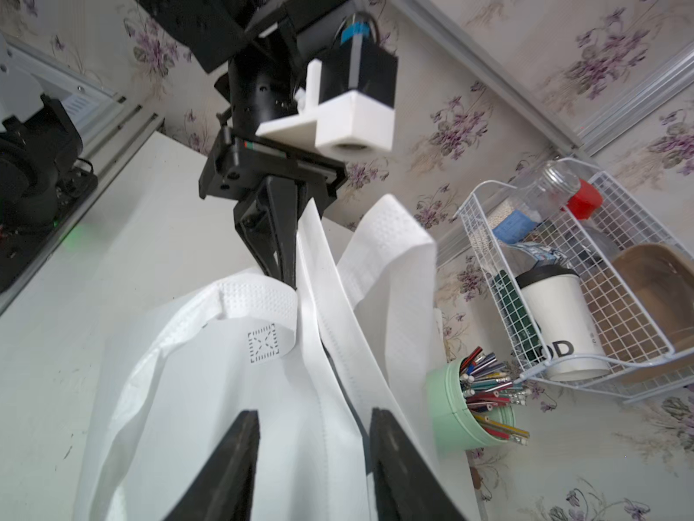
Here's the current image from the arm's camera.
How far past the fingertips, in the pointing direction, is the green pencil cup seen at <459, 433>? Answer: about 0.182 m
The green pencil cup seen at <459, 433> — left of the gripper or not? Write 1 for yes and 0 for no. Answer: 0
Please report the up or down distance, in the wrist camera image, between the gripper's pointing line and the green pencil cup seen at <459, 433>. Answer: 0.267 m down
